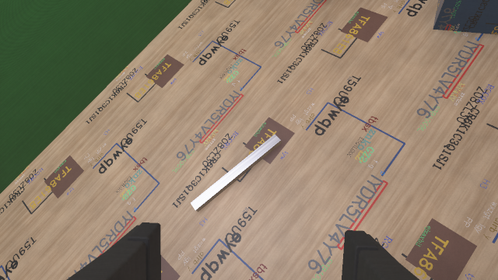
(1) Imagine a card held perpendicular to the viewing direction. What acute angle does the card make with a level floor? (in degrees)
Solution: 29°.
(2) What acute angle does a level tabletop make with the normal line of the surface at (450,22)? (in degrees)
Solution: 0°.
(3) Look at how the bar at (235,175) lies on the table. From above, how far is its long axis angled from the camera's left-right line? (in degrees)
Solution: 37°.
